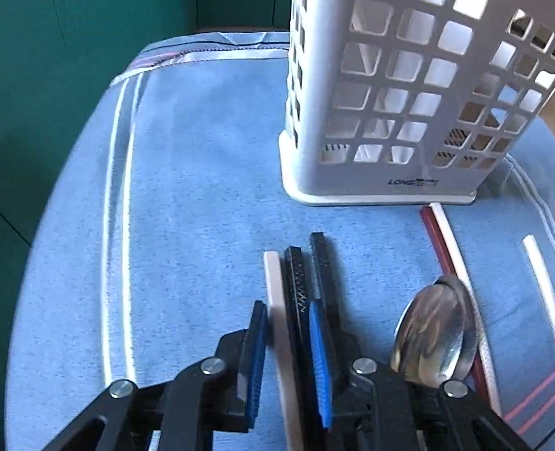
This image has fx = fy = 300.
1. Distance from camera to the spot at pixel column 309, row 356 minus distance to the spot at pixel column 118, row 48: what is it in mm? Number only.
-581
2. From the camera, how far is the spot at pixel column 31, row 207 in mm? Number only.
469
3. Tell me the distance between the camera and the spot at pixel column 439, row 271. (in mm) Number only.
150
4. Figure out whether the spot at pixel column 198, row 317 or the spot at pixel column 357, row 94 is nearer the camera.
spot at pixel column 357, row 94
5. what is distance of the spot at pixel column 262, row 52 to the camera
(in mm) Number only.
261
